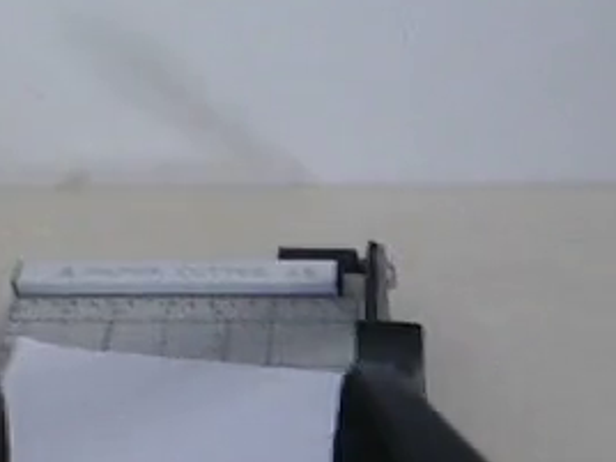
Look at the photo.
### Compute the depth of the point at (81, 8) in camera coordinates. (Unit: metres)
0.637 metres

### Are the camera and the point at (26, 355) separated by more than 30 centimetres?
yes

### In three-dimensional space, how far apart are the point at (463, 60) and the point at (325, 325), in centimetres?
18.8 centimetres

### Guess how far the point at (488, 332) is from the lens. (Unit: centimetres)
59.6 centimetres

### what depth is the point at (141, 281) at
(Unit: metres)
0.570 metres

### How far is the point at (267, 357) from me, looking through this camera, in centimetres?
53.0 centimetres

